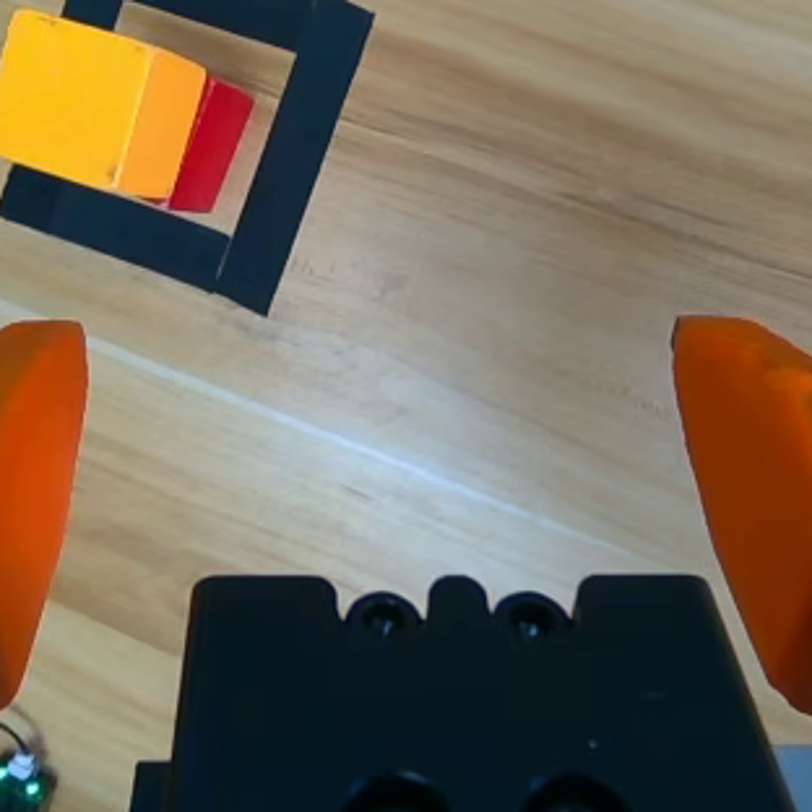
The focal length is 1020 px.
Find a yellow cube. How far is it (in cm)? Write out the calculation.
Location: (94, 108)
Endpoints: (72, 178), (113, 35)
Span in the image = √((113 - 72)² + (178 - 35)²) = 149 px
Real span ≈ 3.7 cm
Distance from the camera = focal length × real span / span in the image = 1020 × 3.7 / 149 = 25.3 cm
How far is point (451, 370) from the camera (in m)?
0.321
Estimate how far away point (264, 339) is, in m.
0.332
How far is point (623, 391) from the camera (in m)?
0.311
